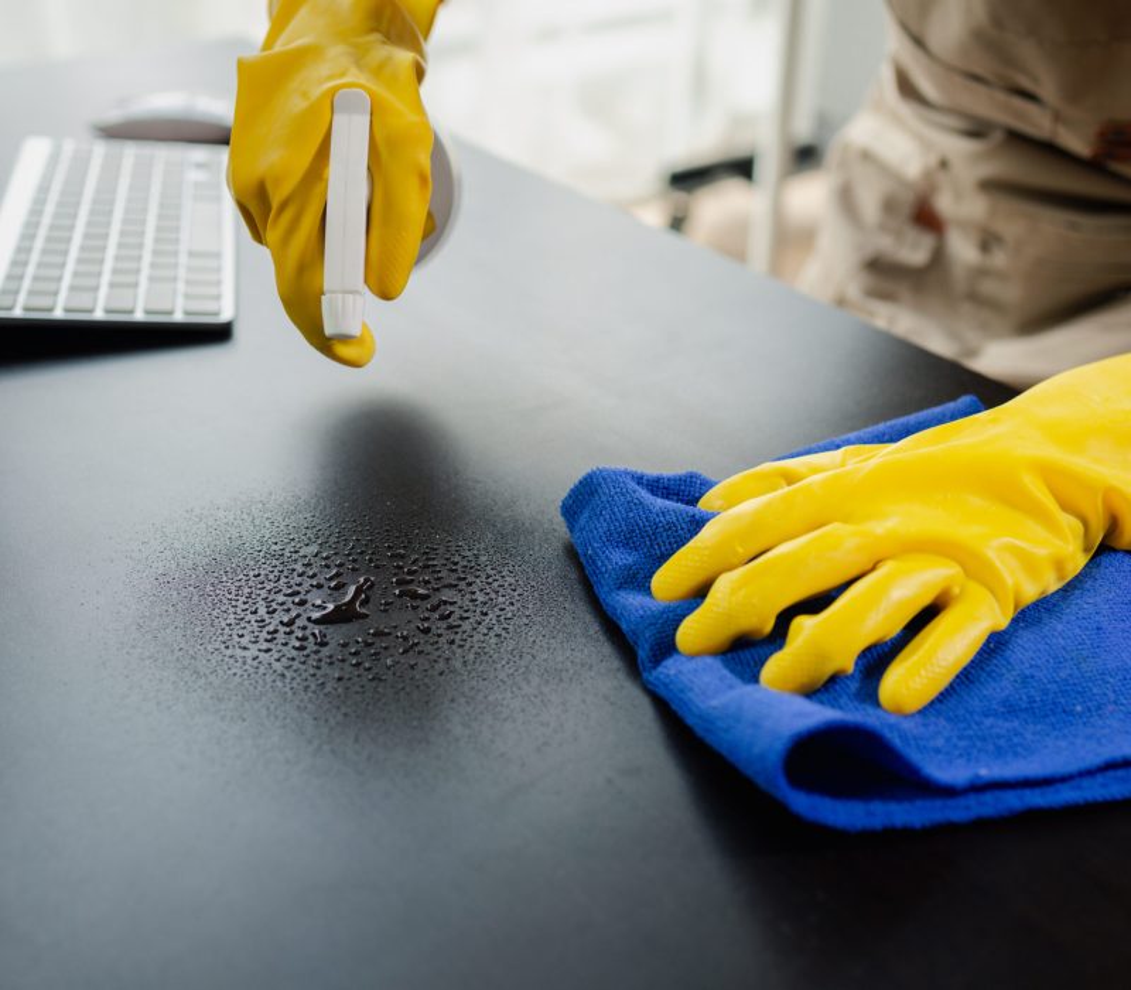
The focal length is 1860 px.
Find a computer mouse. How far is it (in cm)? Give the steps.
Position in the image: (170, 119)
Edge pixels: (92, 122), (231, 118)
Size in the image = sqrt((231 - 92)^2 + (122 - 118)^2) = 139 px
True size: about 9.5 cm
Depth = focal length * true size / size in the image = 1860 * 9.5 / 139 = 127.1 cm
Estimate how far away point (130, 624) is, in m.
0.81
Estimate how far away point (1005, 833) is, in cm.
73.0
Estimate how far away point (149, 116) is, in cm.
126.9
